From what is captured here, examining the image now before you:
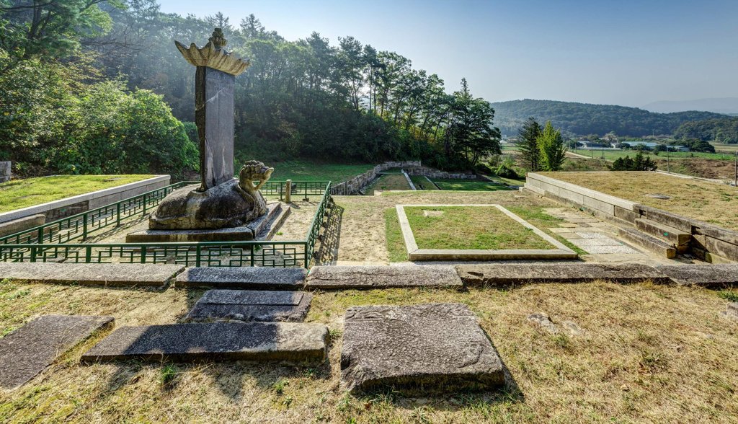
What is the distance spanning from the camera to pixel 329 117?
1150 inches

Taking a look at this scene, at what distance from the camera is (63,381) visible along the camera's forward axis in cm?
183

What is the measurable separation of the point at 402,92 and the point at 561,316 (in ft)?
125

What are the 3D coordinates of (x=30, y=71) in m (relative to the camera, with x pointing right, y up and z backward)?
(-11.43, 4.74, -10.25)

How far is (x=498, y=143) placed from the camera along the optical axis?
39.4 metres

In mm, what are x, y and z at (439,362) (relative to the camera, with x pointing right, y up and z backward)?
(454, -972, -1962)

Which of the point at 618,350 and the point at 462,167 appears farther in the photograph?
the point at 462,167

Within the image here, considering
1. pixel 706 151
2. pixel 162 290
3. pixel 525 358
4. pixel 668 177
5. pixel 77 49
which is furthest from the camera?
pixel 706 151

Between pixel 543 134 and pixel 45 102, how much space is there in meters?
41.2

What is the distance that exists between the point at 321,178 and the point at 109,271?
1538 centimetres

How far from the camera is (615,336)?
2.46m

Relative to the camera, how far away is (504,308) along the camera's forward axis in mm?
2934

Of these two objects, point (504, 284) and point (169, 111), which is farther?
point (169, 111)

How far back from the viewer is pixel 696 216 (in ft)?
22.0

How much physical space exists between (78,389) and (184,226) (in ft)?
16.2

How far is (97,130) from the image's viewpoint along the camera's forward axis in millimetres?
12320

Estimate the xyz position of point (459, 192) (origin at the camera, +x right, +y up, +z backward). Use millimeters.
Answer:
(3945, 864, -13234)

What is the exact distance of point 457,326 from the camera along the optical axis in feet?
7.77

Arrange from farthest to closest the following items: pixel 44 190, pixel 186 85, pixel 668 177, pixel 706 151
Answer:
pixel 706 151 → pixel 186 85 → pixel 668 177 → pixel 44 190

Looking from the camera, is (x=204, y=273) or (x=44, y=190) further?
(x=44, y=190)

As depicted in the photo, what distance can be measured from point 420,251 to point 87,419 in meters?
4.96

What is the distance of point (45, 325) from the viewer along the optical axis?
2.31 meters

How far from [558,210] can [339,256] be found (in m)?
7.69
